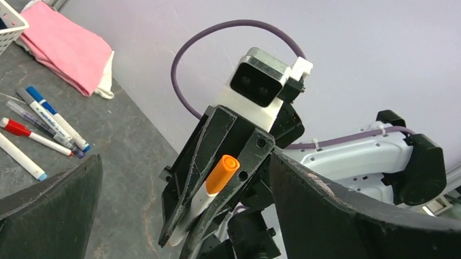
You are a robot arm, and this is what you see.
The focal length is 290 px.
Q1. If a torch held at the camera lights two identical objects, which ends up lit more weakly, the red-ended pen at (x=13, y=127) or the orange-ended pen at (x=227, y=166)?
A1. The red-ended pen

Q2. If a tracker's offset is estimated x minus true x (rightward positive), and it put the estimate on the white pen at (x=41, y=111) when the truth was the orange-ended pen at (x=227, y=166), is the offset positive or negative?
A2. Negative

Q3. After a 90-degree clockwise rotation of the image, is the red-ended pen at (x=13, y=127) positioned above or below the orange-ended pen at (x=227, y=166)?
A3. Above

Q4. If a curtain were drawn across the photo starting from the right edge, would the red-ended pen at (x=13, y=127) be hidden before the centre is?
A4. No

